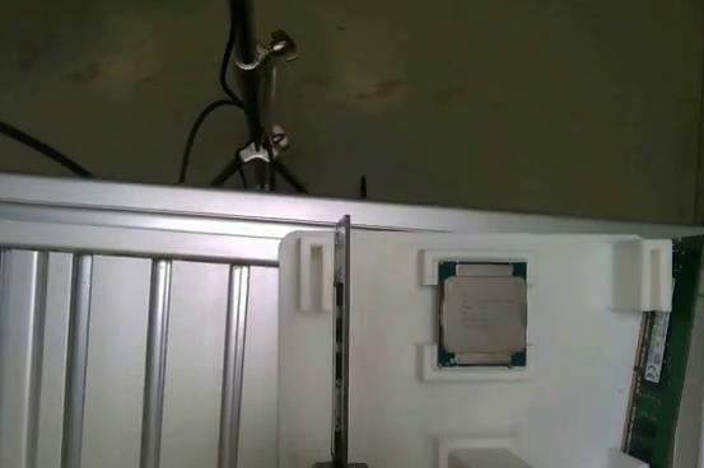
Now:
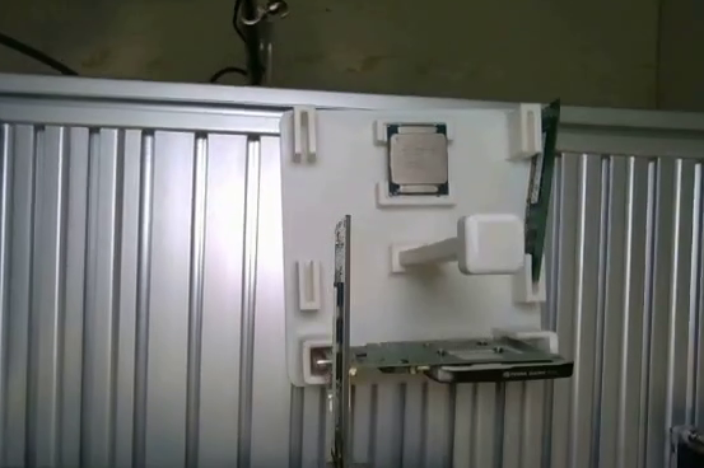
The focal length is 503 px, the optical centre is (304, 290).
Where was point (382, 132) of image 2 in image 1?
[431, 272]
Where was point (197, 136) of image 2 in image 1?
[157, 262]
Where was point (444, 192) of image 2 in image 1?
[520, 363]
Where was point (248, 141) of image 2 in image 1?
[232, 270]
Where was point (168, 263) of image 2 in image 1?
[109, 450]
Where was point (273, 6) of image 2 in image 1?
[277, 46]
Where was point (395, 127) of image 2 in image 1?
[451, 266]
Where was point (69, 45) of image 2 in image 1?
[53, 58]
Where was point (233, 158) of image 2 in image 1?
[211, 297]
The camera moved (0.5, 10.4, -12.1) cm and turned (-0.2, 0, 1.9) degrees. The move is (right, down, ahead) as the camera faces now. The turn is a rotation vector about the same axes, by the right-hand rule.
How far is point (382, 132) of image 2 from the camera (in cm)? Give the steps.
Same point in image 1: (431, 272)
Lens distortion: small
With the camera's turn undone = (431, 272) rotated by (0.2, 0, -1.9) degrees = (430, 266)
Parallax in y = 266 − 132 = 134 px
Pixels from centre = 266 − 290 = -24 px
Depth = (focal length × move down − pixels from centre × move ahead) ÷ parallax = (503 × 10.4 − (-24) × (-12.1)) ÷ 134 = (5231.2 − 290.4) ÷ 134 = 4940.8 ÷ 134 = 36.9 cm
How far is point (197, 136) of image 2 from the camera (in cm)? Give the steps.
Same point in image 1: (157, 262)
Lens distortion: small
With the camera's turn undone = (157, 262) rotated by (0.2, 0, -1.9) degrees = (156, 265)
Parallax in y = 265 − 136 = 129 px
Pixels from centre = 265 − 290 = -25 px
Depth = (focal length × move down − pixels from centre × move ahead) ÷ parallax = (503 × 10.4 − (-25) × (-12.1)) ÷ 129 = (5231.2 − 302.5) ÷ 129 = 4928.7 ÷ 129 = 38.2 cm
